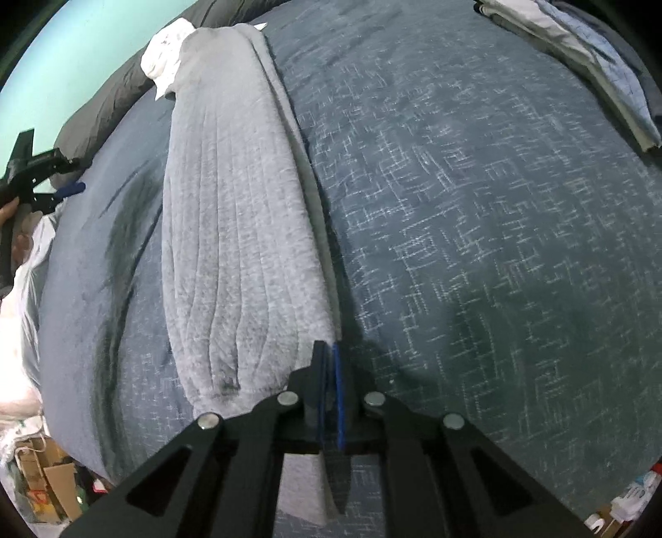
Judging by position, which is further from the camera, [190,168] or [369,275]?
[190,168]

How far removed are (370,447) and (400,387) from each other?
2.23 inches

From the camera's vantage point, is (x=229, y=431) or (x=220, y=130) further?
(x=220, y=130)

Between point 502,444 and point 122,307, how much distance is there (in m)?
0.38

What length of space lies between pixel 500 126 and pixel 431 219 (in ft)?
0.32

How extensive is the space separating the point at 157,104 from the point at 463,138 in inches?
27.82

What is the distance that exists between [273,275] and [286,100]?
18.9 centimetres

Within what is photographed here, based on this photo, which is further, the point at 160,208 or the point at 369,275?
the point at 160,208

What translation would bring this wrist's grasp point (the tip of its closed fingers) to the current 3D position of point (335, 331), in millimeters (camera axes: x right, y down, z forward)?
(2, -11, 1)

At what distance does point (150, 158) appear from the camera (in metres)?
0.32

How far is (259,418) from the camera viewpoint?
0.07 m

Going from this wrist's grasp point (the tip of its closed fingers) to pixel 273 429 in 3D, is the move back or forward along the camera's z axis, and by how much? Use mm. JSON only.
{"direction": "back", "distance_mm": 64}

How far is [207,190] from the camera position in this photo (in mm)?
189

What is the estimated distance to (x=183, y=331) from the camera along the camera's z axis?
151 millimetres

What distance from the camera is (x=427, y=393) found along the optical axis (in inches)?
4.37

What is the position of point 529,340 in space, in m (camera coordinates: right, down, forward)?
(0.101, 0.030, 0.096)

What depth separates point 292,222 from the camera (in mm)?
152

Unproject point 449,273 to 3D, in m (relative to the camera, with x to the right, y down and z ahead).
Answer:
(0.063, -0.004, 0.123)

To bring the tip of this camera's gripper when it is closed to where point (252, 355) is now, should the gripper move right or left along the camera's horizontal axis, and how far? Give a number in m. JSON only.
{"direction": "left", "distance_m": 0.044}

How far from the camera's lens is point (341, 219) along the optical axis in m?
0.15

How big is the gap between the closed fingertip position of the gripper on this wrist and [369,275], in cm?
4.6

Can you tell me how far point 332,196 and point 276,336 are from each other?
0.10 m

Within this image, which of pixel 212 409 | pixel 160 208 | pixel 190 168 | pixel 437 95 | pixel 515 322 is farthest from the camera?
pixel 160 208

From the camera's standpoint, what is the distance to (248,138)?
195mm

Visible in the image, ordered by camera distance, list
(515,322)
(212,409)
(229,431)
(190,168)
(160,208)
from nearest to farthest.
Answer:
(229,431) → (515,322) → (212,409) → (190,168) → (160,208)

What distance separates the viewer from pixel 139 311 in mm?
219

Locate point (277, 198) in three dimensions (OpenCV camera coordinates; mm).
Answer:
(-34, -55, 162)
